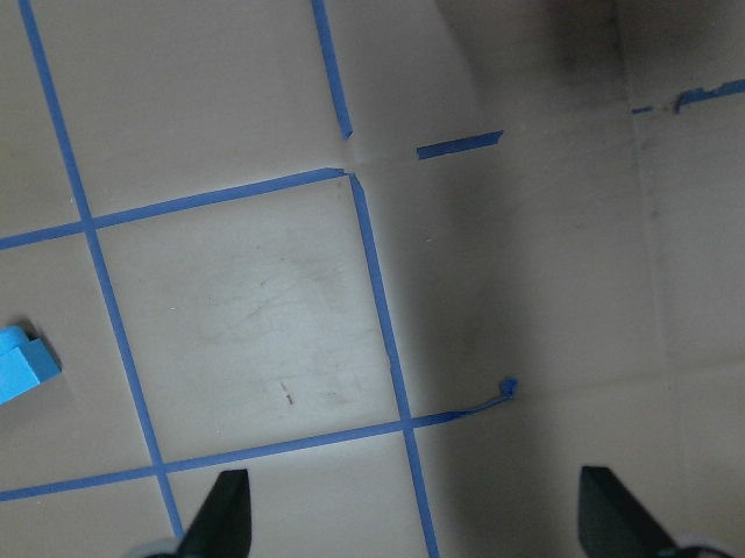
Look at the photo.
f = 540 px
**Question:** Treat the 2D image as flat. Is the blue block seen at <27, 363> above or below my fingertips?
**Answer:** Above

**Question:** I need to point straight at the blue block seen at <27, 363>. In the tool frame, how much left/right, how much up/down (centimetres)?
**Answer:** 31.5 centimetres to the left, 4.7 centimetres down

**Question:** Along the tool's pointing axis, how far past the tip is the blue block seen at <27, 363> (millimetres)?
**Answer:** About 297 millimetres

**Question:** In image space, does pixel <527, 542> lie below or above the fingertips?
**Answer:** Below

